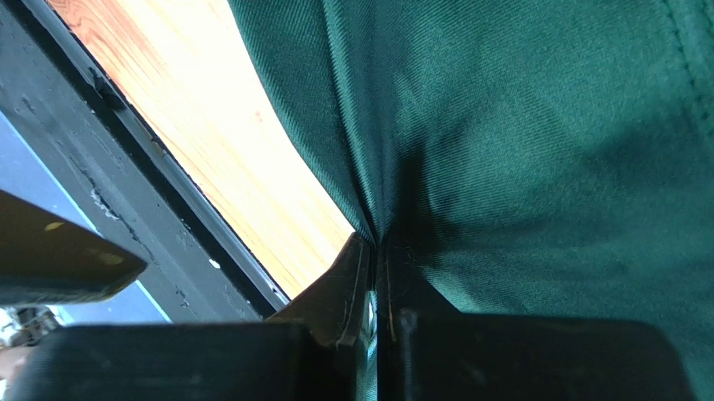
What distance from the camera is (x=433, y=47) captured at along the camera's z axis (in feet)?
0.368

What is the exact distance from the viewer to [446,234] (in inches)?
5.38

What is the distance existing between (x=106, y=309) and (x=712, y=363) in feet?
1.570

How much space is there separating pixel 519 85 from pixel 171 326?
9.5cm

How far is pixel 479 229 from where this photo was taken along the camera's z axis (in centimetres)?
12.8

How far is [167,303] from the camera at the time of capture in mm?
322

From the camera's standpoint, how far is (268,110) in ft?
0.535

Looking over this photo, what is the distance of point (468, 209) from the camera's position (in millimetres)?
127

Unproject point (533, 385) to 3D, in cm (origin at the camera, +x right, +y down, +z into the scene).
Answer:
(1.2, 1.3, 3.0)

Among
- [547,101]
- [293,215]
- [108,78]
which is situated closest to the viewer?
[547,101]

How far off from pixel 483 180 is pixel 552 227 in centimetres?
2.2

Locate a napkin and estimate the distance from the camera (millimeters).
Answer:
(576, 151), 101 millimeters

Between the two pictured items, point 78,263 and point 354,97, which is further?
point 354,97

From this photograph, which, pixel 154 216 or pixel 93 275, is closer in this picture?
pixel 93 275

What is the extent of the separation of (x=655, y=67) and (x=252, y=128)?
5.34 inches

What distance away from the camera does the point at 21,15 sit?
25.4 cm

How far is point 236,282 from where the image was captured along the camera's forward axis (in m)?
0.252

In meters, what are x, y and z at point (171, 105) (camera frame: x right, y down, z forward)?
(-0.085, -0.044, 0.203)
